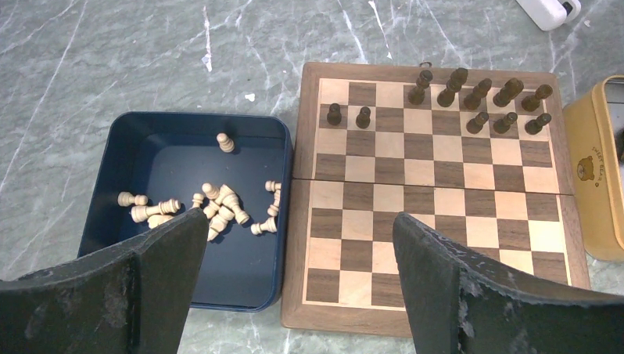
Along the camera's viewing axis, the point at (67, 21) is 45.6 cm out.
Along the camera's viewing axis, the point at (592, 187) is 33.8 cm out.
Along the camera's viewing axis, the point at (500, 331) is 6.4 cm out.
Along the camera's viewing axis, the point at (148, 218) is 35.7 cm out.
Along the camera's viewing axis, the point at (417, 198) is 34.2 cm out.
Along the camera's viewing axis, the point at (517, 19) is 43.2 cm out.
